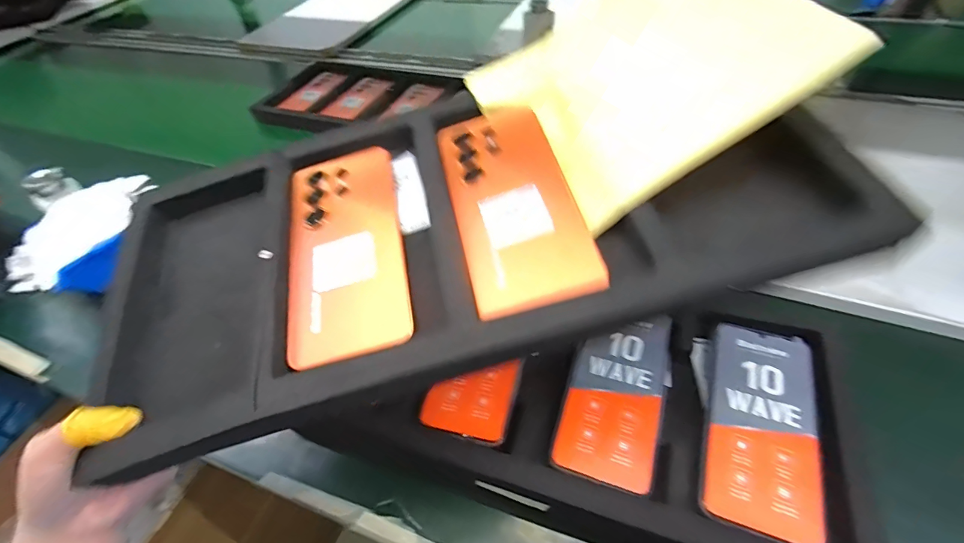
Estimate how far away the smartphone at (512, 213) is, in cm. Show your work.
Edge pixels: (494, 110), (546, 305)
True size across the view ~ 13.4 cm
Size in the image = sqrt((546 - 494)**2 + (305 - 110)**2) = 202 px
Focal length ~ 430 px
Depth = focal length * true size / size in the image = 430 * 13.4 / 202 = 28.5 cm
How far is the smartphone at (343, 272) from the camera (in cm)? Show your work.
Edge pixels: (327, 160), (351, 357)
True size across the view ~ 13.6 cm
Size in the image = sqrt((351 - 327)**2 + (357 - 160)**2) = 198 px
Depth = focal length * true size / size in the image = 430 * 13.6 / 198 = 29.5 cm
